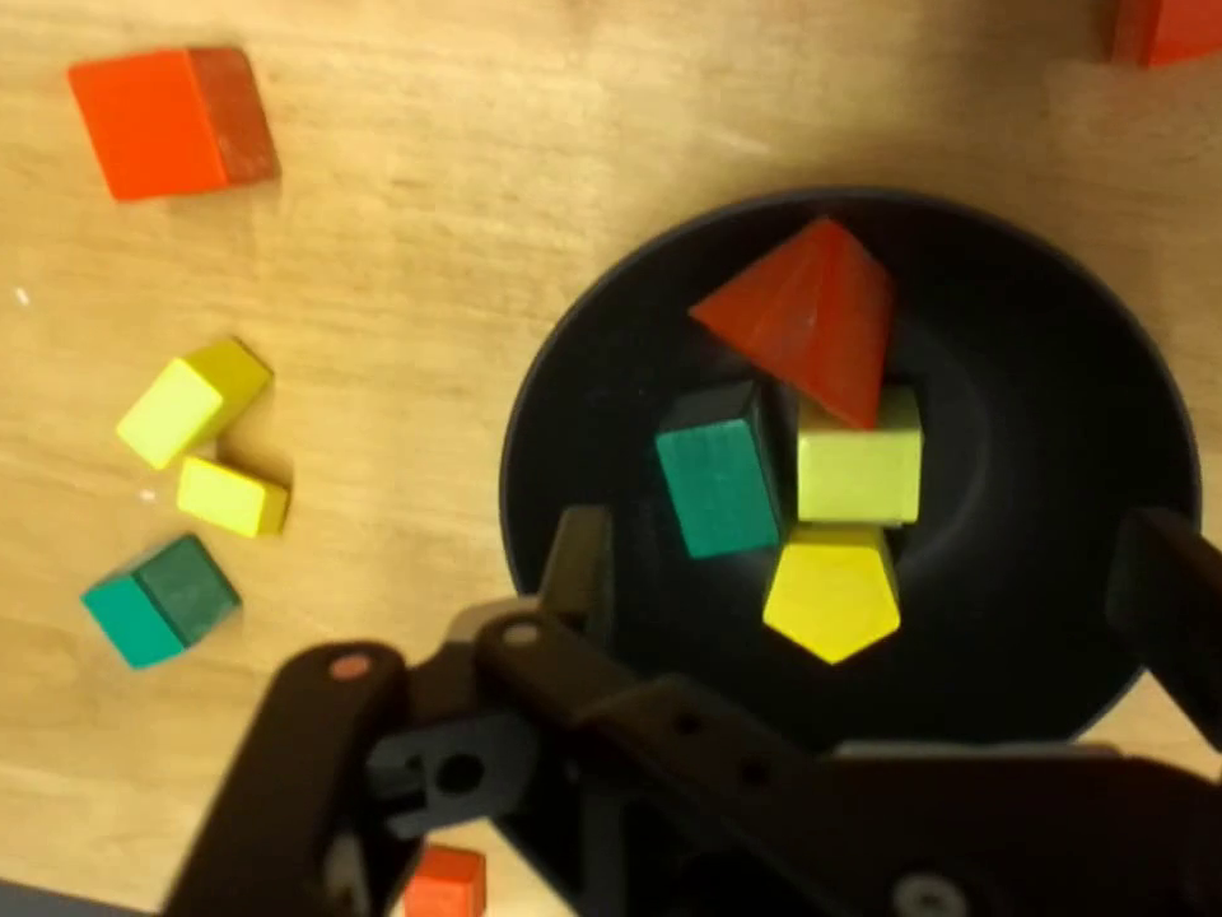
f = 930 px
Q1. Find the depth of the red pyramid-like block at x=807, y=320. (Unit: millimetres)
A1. 231 mm

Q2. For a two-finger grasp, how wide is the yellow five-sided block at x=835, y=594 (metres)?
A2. 0.035 m

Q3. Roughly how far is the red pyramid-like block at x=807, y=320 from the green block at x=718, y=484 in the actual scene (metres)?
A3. 0.053 m

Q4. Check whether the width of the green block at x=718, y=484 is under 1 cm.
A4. No

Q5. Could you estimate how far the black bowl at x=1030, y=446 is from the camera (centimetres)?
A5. 27.0 cm

